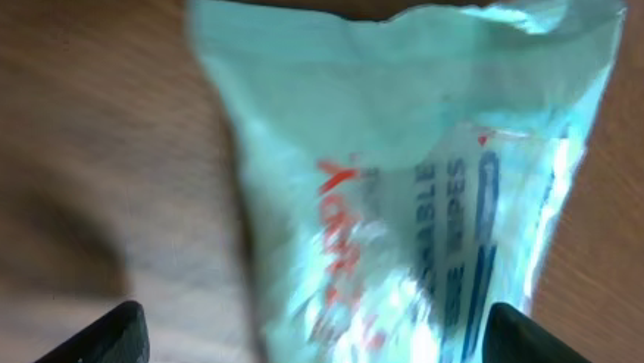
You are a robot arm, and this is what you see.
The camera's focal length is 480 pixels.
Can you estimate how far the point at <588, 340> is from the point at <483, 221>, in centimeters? Somewhere around 14.9 cm.
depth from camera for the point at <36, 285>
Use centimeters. The camera is 9.2 cm from the point at <36, 285>.
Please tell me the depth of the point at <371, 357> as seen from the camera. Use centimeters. 11.9 cm from the camera.
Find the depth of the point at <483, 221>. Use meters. 0.110 m from the camera.
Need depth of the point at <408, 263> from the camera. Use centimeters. About 11.2 cm.
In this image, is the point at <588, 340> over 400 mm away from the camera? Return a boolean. False
